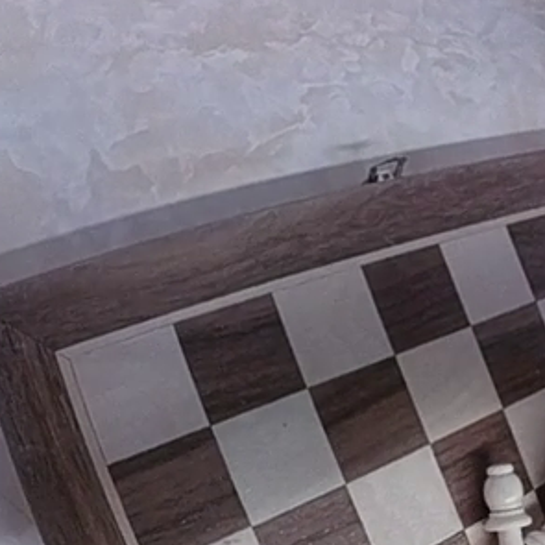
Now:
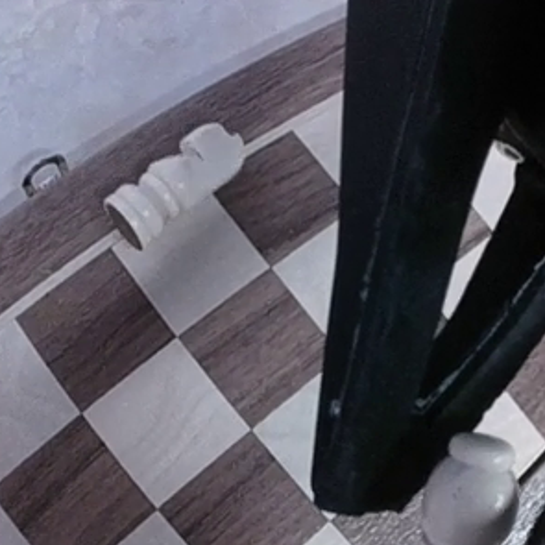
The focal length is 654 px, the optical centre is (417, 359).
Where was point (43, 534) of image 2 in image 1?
[342, 436]
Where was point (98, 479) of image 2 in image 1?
[395, 407]
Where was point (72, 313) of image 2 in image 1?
[404, 280]
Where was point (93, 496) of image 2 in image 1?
[388, 419]
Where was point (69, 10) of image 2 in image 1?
[398, 39]
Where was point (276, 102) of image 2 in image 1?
out of view
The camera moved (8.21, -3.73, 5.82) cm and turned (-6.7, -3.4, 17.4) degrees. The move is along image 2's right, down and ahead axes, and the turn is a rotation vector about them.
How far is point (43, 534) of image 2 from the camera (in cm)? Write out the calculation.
Match in image 1: (342, 436)
Lens distortion: too large to triangulate
Depth by eye ≈ 13.4 cm
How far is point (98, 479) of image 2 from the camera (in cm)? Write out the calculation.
Match in image 1: (395, 407)
Lens distortion: too large to triangulate
Depth by eye ≈ 14.1 cm
